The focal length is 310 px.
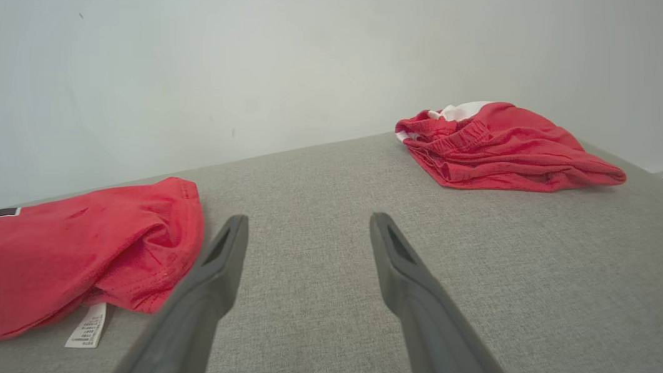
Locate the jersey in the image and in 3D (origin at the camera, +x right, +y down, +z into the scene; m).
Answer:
[44, 260], at (-0.196, 0.049, 0.192)

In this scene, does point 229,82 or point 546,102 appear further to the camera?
point 546,102

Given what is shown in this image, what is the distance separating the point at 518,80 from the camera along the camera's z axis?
24.55 inches

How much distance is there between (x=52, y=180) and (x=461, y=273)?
0.80m

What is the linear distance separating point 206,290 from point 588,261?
0.24m

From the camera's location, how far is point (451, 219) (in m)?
0.26

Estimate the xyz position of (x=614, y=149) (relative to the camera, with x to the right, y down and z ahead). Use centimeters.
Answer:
(63.8, -8.4, 69.7)

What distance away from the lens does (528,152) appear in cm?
28.3

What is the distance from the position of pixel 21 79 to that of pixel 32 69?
3.2 centimetres

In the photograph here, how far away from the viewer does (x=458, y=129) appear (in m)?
0.32

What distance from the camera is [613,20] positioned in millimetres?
594

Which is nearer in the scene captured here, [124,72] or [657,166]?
[124,72]

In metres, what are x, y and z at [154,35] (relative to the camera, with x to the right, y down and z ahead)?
(-0.308, -0.261, 0.537)

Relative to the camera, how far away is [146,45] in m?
0.54

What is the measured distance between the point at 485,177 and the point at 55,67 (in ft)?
2.36

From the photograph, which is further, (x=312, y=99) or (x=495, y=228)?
(x=312, y=99)

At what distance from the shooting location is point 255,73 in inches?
22.73

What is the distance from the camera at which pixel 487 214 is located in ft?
0.84
